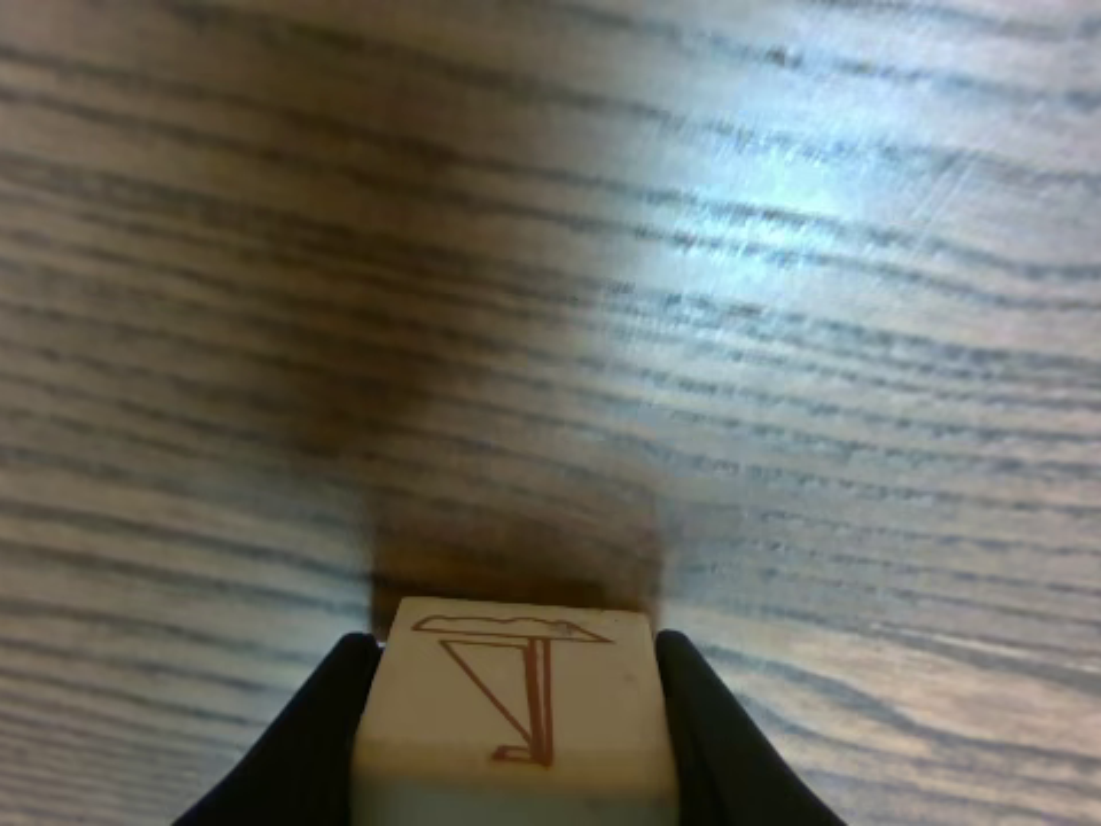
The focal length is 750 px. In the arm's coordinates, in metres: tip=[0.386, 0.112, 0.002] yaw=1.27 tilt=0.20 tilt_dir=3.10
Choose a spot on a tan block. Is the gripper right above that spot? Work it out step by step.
Tan block: at (514, 735)
Where the gripper would land: (489, 640)
Offset right in the image ≈ 0.005 m
Offset up in the image ≈ 0.009 m, after correcting for the viewing angle (in raw pixels, the point is below the landing spot)
Image right, in the arm's axes = (cos(yaw), sin(yaw)) = (cos(1.27), sin(1.27)) = (0.296, 0.955)
Image up, in the arm's axes = (-sin(yaw), cos(yaw)) = (-0.955, 0.296)
Move = offset right × image right + offset up × image up = 0.005 × (0.296, 0.955) + 0.009 × (-0.955, 0.296) = (-0.007, 0.007) m
New position = tip + move = (0.386, 0.112) + (-0.007, 0.007) = (0.379, 0.119) m
Length of the move = √((-0.007)² + 0.007²) = 0.010 m
Lined up (within 0.02 m)? 0.010 < 0.02, so yes
